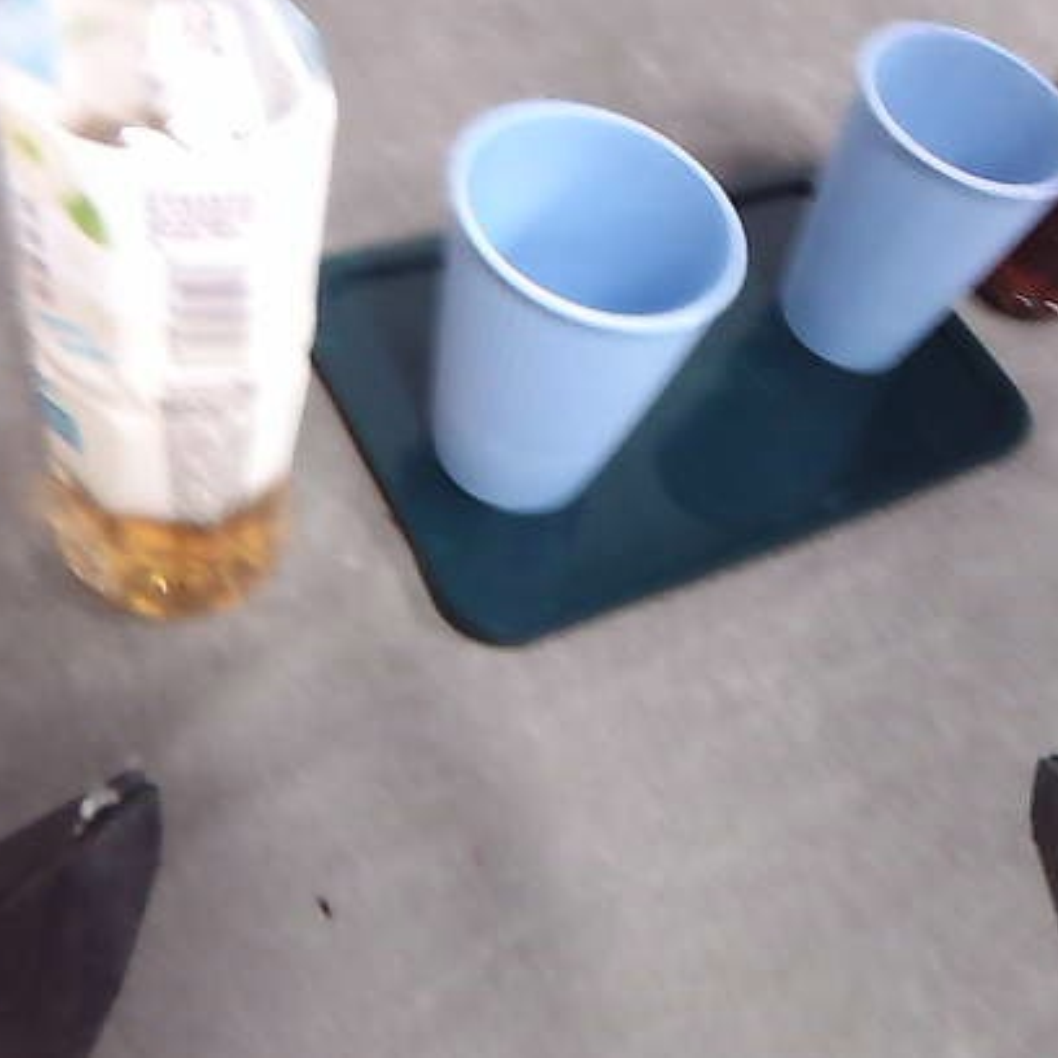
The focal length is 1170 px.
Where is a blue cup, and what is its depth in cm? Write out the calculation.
Pixel: (882, 273)
Edges: (844, 129), (987, 272)
Span in the image = √((987 - 844)² + (272 - 129)²) = 202 px
Actual span ≈ 7.6 cm
Depth = focal length · actual span / span in the image = 1170 · 7.6 / 202 = 44.0 cm
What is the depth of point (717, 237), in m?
0.343
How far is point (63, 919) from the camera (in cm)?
10.3
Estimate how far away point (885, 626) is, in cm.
41.7
